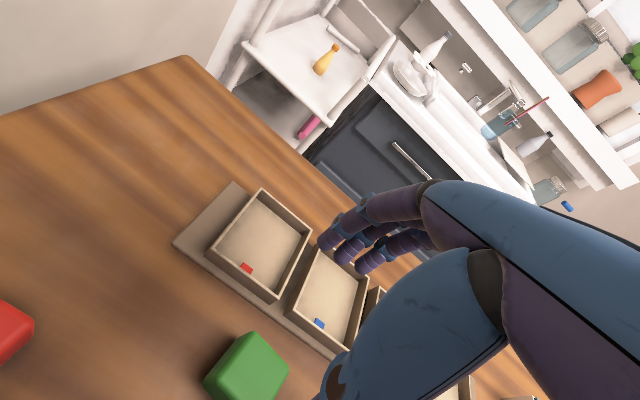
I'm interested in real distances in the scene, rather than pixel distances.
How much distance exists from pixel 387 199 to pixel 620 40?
189.6 centimetres

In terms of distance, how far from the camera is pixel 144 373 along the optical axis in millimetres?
202

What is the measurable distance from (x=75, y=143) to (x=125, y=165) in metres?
0.039

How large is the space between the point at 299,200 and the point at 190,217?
14.0 cm

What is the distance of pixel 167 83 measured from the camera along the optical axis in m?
0.348

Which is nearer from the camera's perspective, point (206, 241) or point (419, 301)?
point (419, 301)

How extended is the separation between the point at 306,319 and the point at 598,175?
6.323 feet

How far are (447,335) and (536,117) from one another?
5.865 feet

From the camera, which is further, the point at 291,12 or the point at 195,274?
the point at 291,12

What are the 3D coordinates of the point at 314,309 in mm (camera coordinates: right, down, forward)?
(-5, 110, 303)

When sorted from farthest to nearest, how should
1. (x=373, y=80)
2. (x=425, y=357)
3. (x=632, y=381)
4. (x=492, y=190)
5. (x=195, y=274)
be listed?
1. (x=373, y=80)
2. (x=195, y=274)
3. (x=492, y=190)
4. (x=425, y=357)
5. (x=632, y=381)

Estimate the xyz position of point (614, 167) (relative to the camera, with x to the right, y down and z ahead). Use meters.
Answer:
(1.423, -0.157, 1.465)

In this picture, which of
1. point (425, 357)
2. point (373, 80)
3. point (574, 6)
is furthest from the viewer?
point (574, 6)

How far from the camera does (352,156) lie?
1.279 metres

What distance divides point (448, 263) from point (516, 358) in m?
0.581

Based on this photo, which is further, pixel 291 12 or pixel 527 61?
pixel 527 61

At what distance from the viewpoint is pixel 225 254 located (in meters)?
0.275

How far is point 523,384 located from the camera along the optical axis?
0.485 m

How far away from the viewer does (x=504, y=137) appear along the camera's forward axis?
1.703 m

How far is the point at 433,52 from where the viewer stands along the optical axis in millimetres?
1269

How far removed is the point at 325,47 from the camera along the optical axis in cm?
112.1

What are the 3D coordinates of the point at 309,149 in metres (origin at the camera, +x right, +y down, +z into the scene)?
(-0.064, -0.308, 1.850)

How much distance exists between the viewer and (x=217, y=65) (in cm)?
82.7
